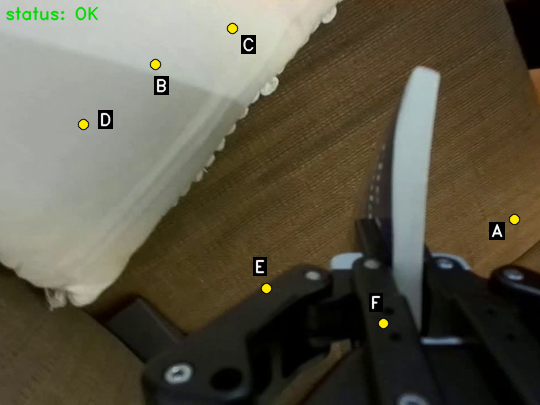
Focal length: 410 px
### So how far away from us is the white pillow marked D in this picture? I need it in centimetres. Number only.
27.4

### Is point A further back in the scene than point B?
Yes

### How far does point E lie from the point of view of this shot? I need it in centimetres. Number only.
11.3

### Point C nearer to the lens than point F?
No

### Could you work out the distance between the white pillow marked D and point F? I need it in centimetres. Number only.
24.5

